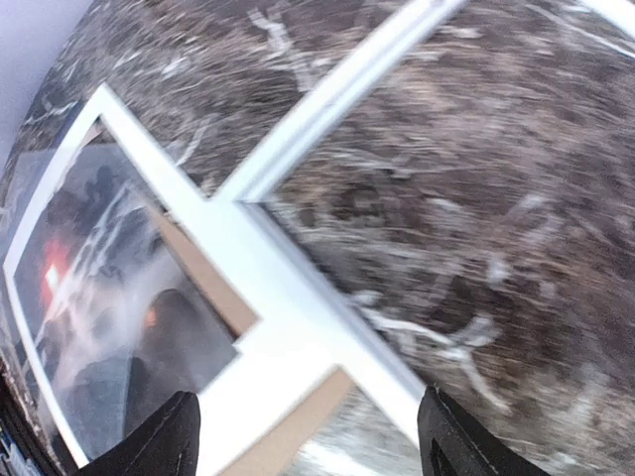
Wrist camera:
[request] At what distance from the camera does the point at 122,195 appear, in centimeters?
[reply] 27.0 centimeters
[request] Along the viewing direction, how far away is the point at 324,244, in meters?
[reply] 0.198 meters
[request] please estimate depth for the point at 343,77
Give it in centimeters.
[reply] 21.7 centimeters
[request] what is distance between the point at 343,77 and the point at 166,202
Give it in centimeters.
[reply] 16.2 centimeters
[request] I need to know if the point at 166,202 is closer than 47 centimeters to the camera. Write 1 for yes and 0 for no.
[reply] 1
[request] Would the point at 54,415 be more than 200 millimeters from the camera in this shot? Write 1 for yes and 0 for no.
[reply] 1
